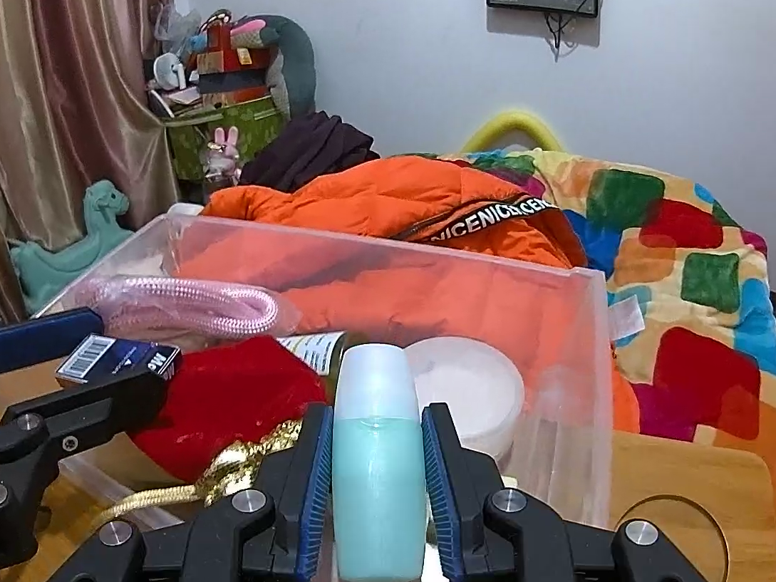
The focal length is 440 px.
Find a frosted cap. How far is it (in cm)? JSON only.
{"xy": [373, 387], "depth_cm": 12.1}
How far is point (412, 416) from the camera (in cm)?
11.7
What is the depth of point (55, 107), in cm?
132.5
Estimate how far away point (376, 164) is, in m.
0.38
